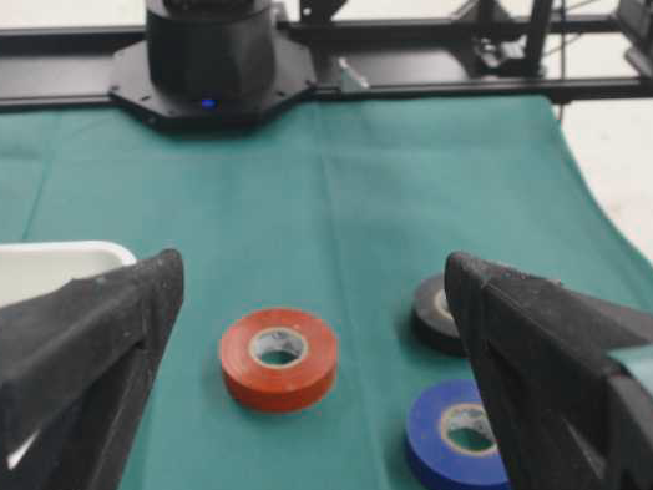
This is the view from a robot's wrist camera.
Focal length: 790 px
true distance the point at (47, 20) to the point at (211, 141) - 2289 mm.
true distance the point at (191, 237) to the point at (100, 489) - 502 mm.
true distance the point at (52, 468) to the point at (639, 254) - 571 mm.
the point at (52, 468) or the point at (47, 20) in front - The point at (52, 468).
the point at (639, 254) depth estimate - 620 mm.
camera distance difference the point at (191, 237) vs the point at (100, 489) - 495 mm.
